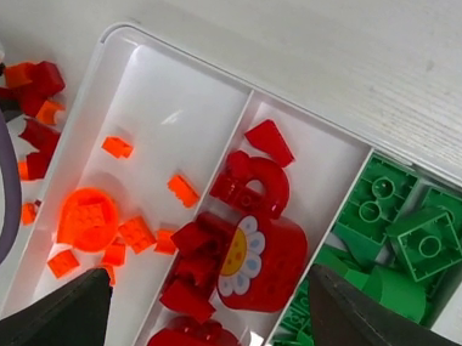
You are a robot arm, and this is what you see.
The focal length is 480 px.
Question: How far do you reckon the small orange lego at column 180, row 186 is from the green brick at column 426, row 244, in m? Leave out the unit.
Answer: 0.16

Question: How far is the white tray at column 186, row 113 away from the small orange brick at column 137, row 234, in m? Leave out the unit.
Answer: 0.09

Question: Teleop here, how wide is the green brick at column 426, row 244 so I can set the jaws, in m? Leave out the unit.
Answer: 0.04

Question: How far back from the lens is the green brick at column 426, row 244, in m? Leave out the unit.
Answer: 0.28

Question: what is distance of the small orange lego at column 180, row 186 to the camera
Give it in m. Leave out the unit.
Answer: 0.34

